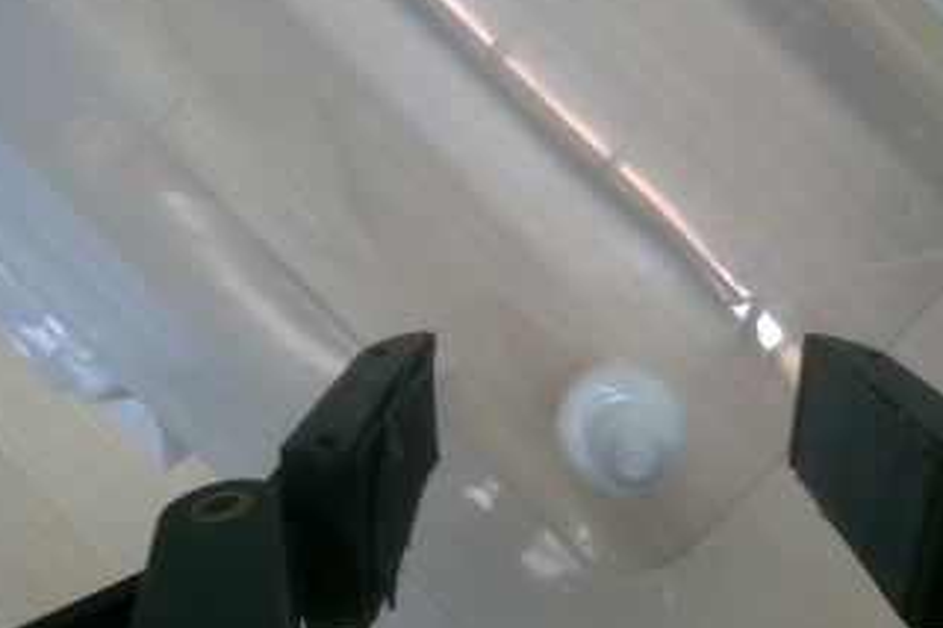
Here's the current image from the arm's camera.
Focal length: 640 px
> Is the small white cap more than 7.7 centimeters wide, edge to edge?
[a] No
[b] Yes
a
